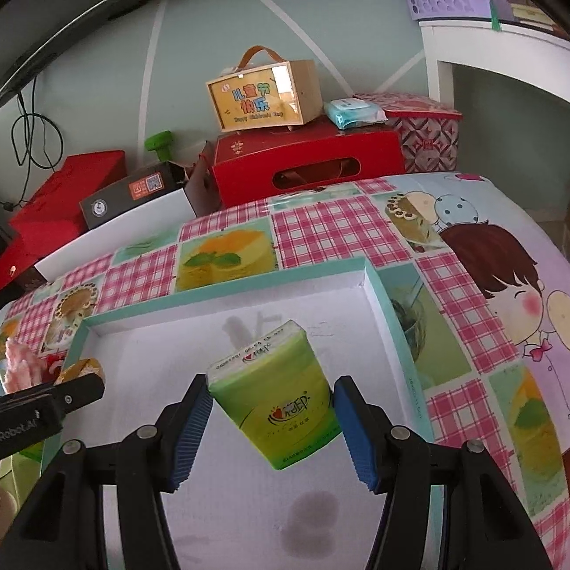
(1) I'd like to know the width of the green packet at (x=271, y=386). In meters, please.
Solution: 0.043 meters.
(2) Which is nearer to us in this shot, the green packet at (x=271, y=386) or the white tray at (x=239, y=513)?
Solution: The green packet.
